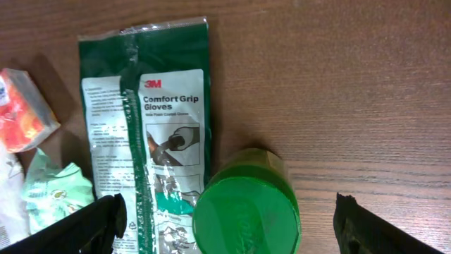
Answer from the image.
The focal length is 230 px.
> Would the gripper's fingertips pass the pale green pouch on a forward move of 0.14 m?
yes
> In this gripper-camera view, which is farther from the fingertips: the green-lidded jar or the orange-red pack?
the orange-red pack
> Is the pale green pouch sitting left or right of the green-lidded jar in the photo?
left
